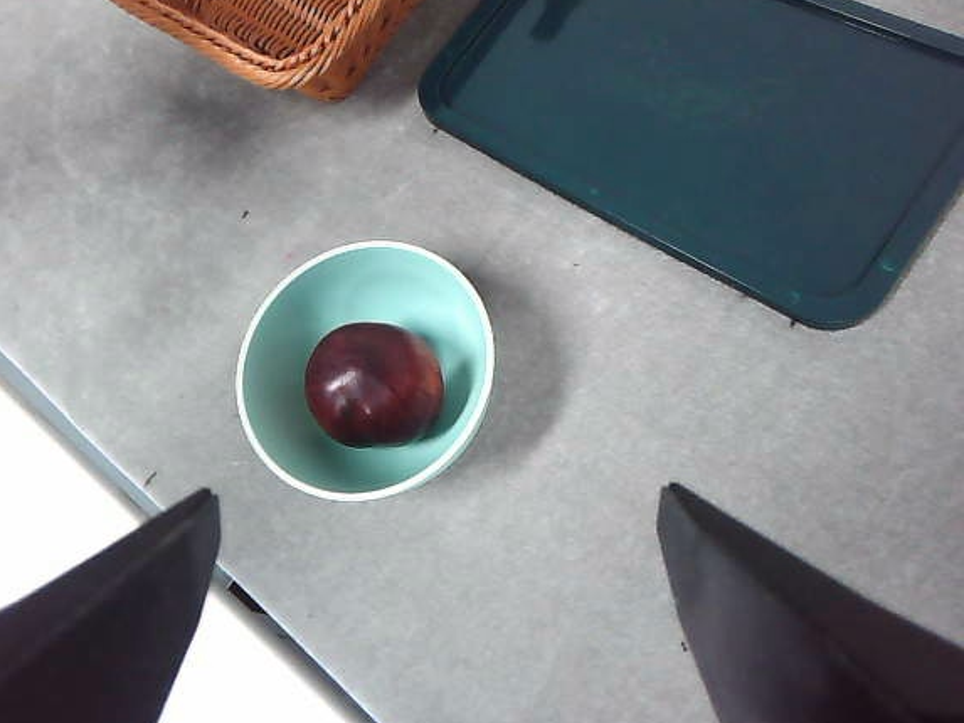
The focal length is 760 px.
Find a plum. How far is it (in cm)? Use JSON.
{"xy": [372, 384], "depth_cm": 32.7}
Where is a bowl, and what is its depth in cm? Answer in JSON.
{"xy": [394, 284], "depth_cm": 37.6}
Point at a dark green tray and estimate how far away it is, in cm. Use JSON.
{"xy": [695, 115], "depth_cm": 39.1}
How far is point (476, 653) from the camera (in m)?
0.334
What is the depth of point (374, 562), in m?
0.359
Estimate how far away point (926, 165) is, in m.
0.352
